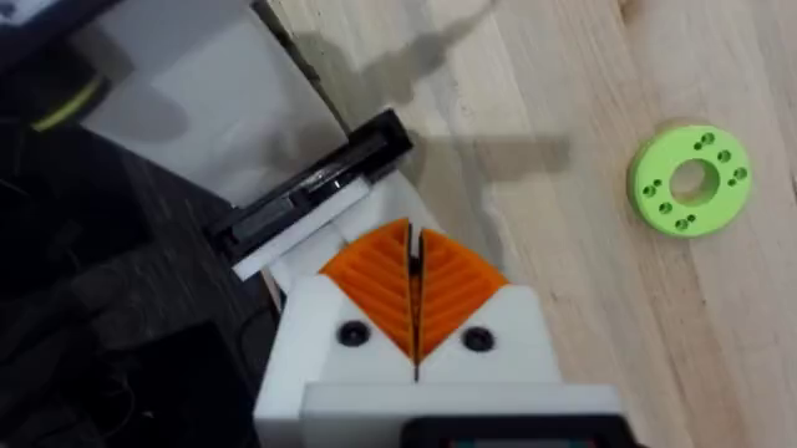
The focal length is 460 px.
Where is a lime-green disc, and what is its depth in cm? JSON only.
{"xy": [690, 215], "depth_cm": 36.5}
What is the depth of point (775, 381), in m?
0.399
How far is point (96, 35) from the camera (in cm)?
10.2
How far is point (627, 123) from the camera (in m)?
0.370
